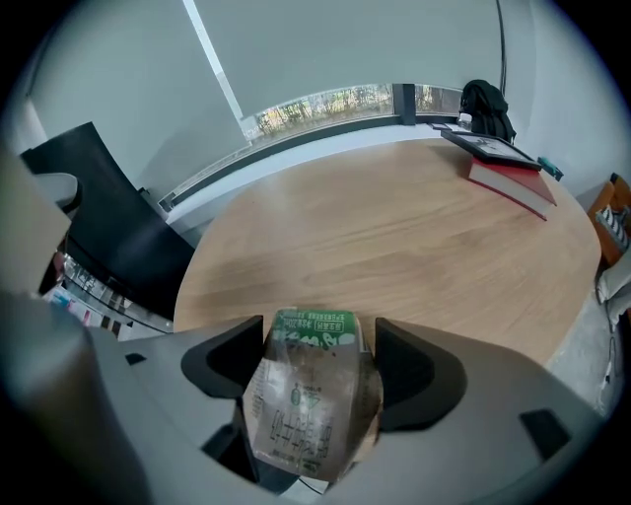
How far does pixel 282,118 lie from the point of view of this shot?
621mm.

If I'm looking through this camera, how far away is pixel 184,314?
159mm.

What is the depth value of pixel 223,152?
586mm.

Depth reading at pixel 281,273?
161mm.

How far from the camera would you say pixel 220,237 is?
243mm.

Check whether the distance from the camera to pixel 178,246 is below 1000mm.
Yes.

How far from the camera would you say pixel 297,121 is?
658mm.

